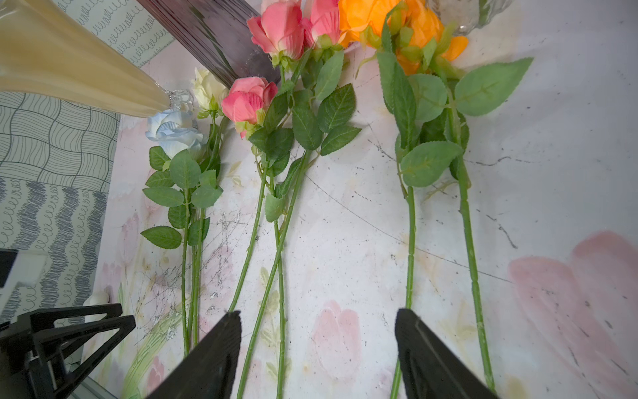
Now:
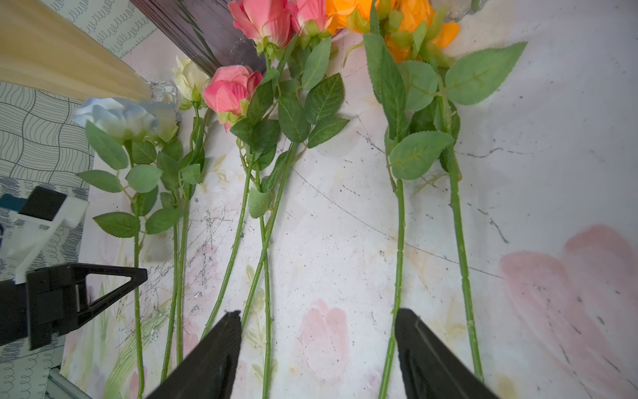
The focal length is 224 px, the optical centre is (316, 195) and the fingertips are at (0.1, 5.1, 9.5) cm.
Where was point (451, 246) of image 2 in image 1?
[461, 251]
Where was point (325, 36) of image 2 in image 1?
[337, 49]
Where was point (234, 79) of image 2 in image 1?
[251, 90]
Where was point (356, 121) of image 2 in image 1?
[367, 129]
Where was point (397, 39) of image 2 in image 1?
[408, 53]
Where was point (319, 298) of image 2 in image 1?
[332, 299]
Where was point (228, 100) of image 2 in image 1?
[245, 110]
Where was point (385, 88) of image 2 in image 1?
[397, 101]
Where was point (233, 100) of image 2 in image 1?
[249, 110]
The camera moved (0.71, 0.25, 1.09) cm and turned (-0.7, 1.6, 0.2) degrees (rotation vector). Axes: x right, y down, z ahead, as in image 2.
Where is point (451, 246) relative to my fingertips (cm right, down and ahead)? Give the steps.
Same point in image 1: (461, 251)
Lens distortion: small
Without the rotation = (461, 251) rotated by (0.7, -1.6, -0.2) degrees = (452, 247)
Disparity in x = 452 − 451 = 1 px, too small to triangulate
Depth by eye ≈ 18.1 cm
Right of the camera ≈ 11.0 cm
Down from the camera ≈ 3.9 cm
Offset = (right, down, depth) − fingertips = (11.0, 3.9, 18.1) − (0.1, 5.1, 9.5) = (10.9, -1.2, 8.6) cm
Between the fingers? no
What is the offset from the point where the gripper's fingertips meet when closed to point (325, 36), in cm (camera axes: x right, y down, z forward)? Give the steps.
Same point in image 1: (337, 49)
Lens distortion: small
Without the rotation = (337, 49) rotated by (0.7, -1.6, -0.2) degrees = (330, 45)
Disparity in y = 45 − 36 = 9 px, too small to triangulate
Depth by eye ≈ 25.3 cm
Right of the camera ≈ 1.1 cm
Down from the camera ≈ -16.7 cm
Offset = (right, down, depth) − fingertips = (1.1, -16.7, 25.3) − (0.1, 5.1, 9.5) = (1.0, -21.8, 15.8) cm
Between the fingers? no
